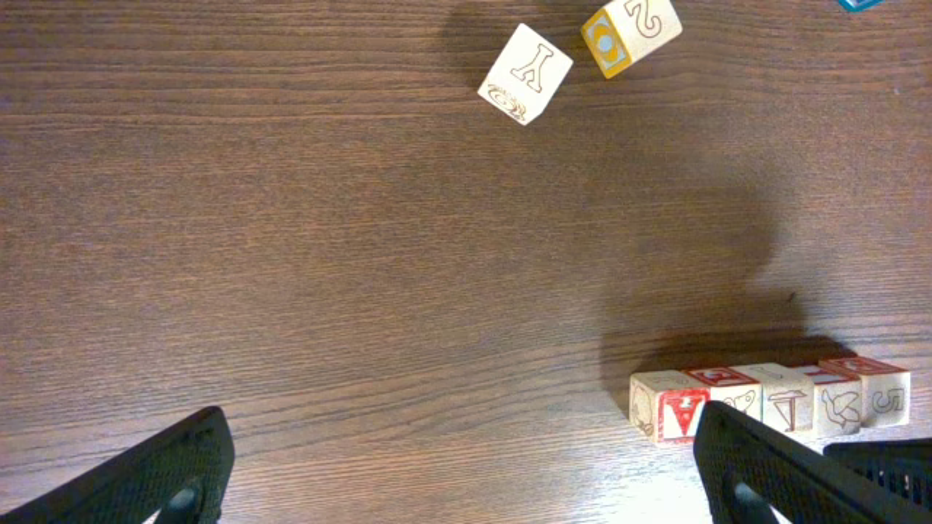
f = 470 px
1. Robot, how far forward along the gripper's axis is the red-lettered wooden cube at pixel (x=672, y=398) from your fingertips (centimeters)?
About 11.5 centimeters, forward only.
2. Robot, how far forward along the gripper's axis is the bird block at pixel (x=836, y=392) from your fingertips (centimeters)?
About 12.7 centimeters, forward only.
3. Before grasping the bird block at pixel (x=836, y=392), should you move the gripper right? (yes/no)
yes
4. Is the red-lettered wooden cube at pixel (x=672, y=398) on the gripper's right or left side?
For the red-lettered wooden cube at pixel (x=672, y=398), it's right.
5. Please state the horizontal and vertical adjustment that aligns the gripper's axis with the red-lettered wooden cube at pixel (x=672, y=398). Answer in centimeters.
Aligning the claw with the red-lettered wooden cube at pixel (x=672, y=398) in gripper coordinates takes 10.5 centimeters right and 9.6 centimeters down.
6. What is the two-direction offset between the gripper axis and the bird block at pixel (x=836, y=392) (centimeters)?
The sideways and vertical offset from the gripper's axis to the bird block at pixel (x=836, y=392) is 20.0 centimeters right and 10.2 centimeters down.
